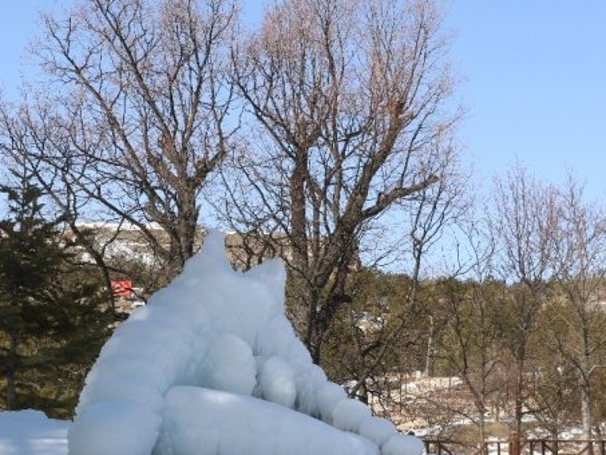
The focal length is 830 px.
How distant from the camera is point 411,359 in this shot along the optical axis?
994 inches

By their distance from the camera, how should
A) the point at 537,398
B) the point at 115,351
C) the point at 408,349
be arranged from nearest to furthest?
the point at 115,351 < the point at 408,349 < the point at 537,398

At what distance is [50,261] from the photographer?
21.0 meters

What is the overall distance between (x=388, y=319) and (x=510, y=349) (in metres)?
5.26

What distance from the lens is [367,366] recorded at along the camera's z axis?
22.5 meters

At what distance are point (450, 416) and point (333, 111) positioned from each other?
12694mm

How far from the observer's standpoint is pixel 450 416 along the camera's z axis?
27.4 meters

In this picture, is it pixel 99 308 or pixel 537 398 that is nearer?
pixel 99 308

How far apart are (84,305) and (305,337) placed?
21.3ft

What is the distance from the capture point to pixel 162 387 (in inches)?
293

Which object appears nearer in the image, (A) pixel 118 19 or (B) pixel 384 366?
(A) pixel 118 19

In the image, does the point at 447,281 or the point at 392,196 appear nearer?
the point at 392,196

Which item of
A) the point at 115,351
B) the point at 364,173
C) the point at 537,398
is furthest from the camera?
the point at 537,398

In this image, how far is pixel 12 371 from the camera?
20.4 m

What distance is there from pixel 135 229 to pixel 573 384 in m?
16.2

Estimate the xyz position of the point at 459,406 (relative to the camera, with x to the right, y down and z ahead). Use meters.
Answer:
(6.80, 7.79, 36.70)

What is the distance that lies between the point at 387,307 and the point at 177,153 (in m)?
9.56

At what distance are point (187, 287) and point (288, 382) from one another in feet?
4.76

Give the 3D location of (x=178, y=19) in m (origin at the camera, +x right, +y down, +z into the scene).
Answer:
(-3.06, -5.10, 20.49)

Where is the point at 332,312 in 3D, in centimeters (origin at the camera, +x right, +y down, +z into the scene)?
(70, 203, 1993)

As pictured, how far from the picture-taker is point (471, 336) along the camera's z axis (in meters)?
32.6

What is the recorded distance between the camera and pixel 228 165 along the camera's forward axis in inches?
811

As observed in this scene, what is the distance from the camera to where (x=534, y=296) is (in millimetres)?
27370
